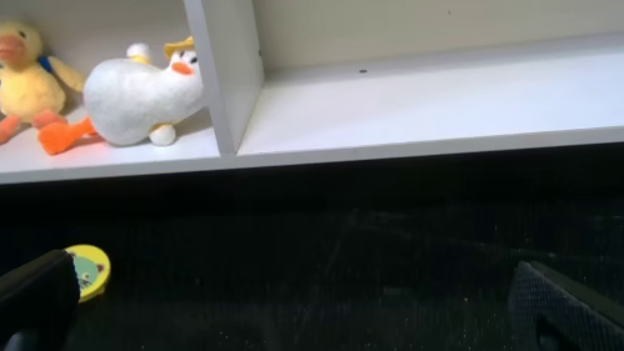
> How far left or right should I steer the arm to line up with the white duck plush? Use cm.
left: 11.4
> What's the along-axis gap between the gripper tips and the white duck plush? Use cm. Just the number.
24.3
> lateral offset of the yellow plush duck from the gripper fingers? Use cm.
left: 26.4
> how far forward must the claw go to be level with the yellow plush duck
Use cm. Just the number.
32.5
